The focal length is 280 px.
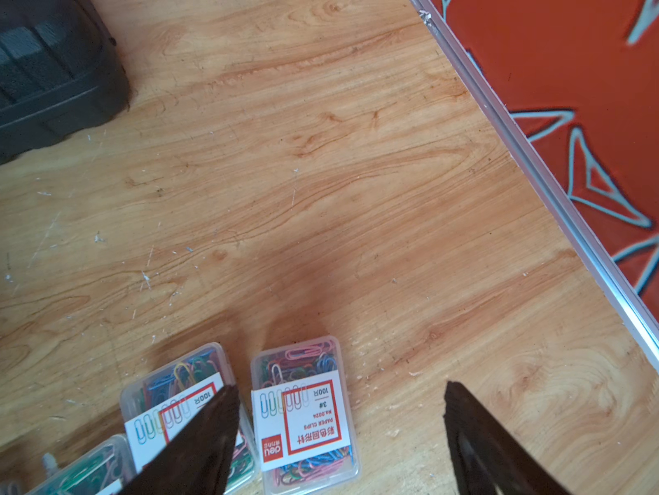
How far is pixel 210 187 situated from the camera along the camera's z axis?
21.2 centimetres

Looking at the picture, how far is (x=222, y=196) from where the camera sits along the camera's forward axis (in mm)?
211

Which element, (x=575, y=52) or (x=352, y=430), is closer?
(x=352, y=430)

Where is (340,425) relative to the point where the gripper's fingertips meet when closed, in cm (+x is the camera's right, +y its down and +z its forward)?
(0.1, 4.1, 5.6)

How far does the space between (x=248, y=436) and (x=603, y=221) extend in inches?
14.74

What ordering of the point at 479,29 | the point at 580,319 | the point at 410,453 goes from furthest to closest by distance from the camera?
the point at 479,29, the point at 580,319, the point at 410,453

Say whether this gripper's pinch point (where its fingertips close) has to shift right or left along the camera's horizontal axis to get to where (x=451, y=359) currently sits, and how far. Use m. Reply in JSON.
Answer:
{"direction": "right", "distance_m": 0.080}

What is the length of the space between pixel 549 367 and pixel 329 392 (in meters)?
0.17

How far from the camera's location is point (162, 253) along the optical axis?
0.20 metres

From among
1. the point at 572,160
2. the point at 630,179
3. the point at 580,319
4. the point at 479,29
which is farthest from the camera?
the point at 479,29

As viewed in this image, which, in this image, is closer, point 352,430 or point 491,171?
point 352,430

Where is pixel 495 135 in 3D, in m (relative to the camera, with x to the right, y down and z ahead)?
(0.157, -0.098, 0.250)

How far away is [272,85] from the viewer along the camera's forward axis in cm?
24.3

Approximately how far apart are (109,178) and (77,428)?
0.15 m

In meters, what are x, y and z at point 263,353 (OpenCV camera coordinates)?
(-0.039, 0.058, 0.167)

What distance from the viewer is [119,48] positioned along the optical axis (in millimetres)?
240

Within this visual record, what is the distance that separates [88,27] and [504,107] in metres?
0.39

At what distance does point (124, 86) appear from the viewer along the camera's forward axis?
0.21 meters

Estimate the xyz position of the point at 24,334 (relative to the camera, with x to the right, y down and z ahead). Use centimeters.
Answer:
(-18.3, 4.9, 17.7)

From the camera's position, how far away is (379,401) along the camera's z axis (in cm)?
18.1

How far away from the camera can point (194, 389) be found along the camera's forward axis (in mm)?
154

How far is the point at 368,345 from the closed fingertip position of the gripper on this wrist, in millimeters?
98

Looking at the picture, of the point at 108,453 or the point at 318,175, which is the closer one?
the point at 108,453

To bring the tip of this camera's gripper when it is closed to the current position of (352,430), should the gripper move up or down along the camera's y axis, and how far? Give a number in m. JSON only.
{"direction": "down", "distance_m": 0.045}

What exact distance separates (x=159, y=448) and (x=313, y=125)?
0.22 meters

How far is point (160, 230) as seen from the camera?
0.20 metres

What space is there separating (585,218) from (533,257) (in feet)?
0.47
